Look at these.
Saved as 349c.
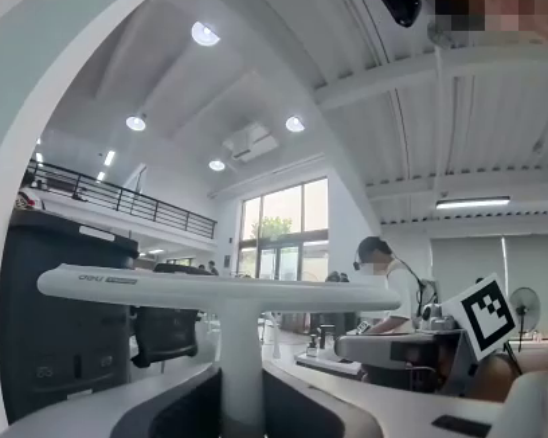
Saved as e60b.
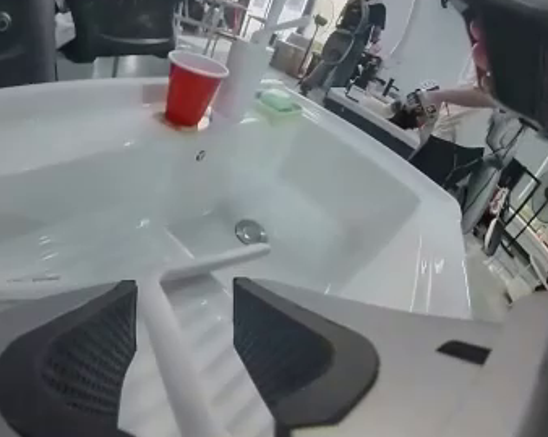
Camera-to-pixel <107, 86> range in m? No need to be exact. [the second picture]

0.2 m.

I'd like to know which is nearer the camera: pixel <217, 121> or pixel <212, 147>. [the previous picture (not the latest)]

Pixel <217, 121>.

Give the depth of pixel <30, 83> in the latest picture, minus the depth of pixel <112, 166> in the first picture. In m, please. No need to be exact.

-4.7 m.

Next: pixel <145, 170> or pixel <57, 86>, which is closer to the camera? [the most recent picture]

Pixel <57, 86>.

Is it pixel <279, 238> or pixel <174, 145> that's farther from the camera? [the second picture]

Pixel <279, 238>.

